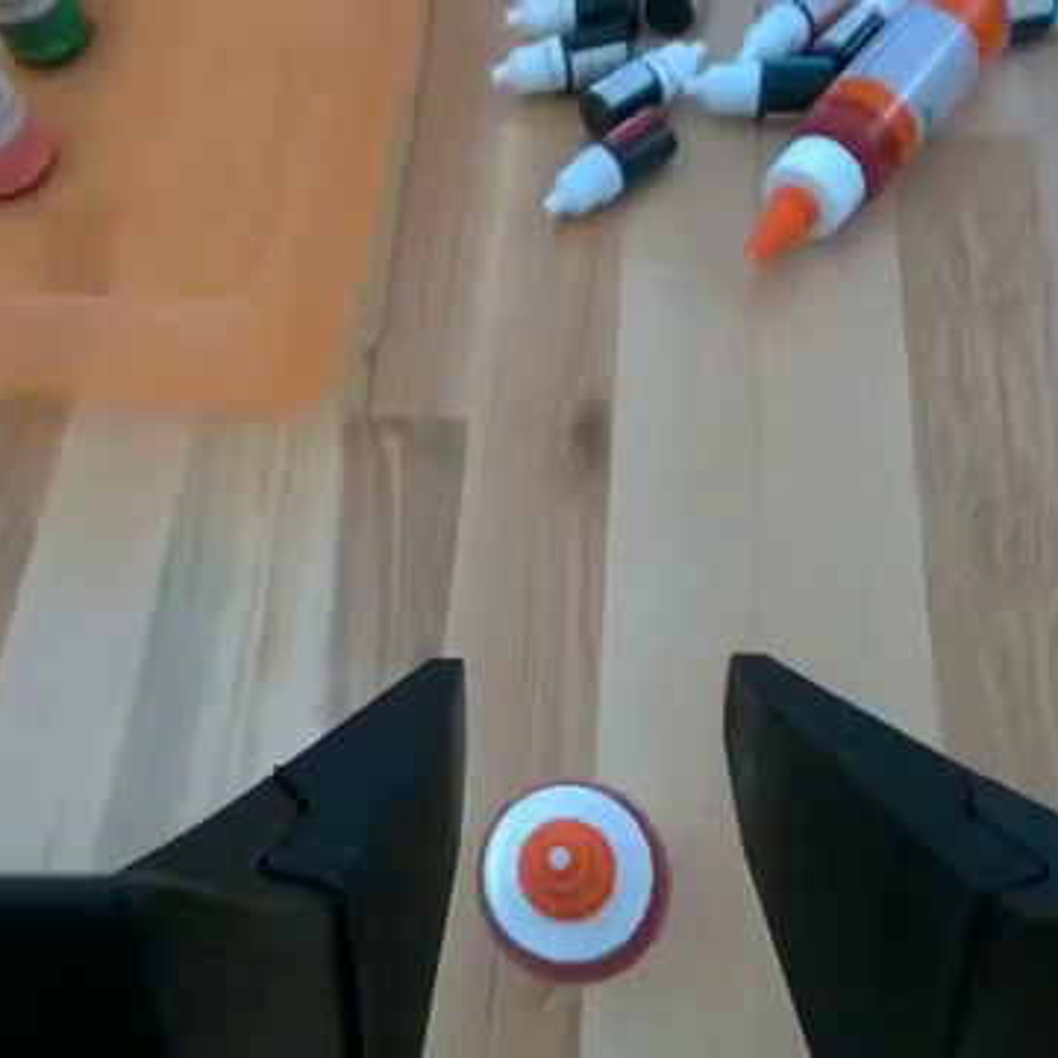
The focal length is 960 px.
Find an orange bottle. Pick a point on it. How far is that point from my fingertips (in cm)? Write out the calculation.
Where the fingertips would meet: pixel (603, 706), depth ≈ 11.0 cm
Orange bottle: pixel (909, 74), depth ≈ 28.5 cm
Ahead = object depth - fingertip depth = 28.5 - 11.0 = 17.5 cm
Right of the fingertips ≈ 10.9 cm
Down from the fingertips ≈ -15.9 cm
Distance = √(ahead² + right² + down²) = √(17.5² + 10.9² + (-15.9)²) = 26.0 cm
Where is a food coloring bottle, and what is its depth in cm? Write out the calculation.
Position in the image: (642, 86)
Edge pixels: (583, 115), (701, 56)
Size in pixels = √((701 - 583)² + (115 - 56)²) = 132 px
Physical size ≈ 4.7 cm
Depth = focal length × physical size / size in pixels = 960 × 4.7 / 132 = 34.2 cm
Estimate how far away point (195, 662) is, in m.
0.272
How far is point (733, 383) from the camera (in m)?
0.290
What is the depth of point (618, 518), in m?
0.277
